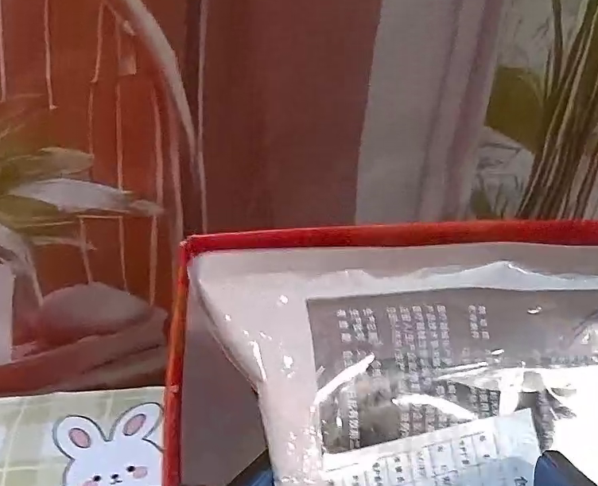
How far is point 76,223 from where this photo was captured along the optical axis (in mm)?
383

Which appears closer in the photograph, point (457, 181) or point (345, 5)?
point (345, 5)

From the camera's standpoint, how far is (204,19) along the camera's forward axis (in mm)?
326

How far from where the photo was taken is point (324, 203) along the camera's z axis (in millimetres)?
409

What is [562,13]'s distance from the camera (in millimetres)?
351

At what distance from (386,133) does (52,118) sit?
8.41 inches

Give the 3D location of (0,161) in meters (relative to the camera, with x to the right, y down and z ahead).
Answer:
(-0.194, -0.056, 0.351)

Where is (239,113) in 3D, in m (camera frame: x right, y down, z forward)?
(-0.038, -0.079, 0.361)

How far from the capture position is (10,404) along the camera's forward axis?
1.180ft

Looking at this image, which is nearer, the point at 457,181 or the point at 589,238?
the point at 589,238

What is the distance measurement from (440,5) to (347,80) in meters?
0.074

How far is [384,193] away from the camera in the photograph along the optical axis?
41.4 centimetres

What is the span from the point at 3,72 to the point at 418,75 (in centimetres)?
25.9

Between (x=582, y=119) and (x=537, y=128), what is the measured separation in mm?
37

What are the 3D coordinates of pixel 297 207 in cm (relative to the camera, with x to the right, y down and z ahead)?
(-0.1, -2.4, 40.6)

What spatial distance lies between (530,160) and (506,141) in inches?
1.08

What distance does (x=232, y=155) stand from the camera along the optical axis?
0.375m

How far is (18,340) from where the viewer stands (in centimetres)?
41.6

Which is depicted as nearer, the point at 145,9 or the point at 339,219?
the point at 145,9

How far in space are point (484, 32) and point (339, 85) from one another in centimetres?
9.9

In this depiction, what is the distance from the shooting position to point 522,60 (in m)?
0.371
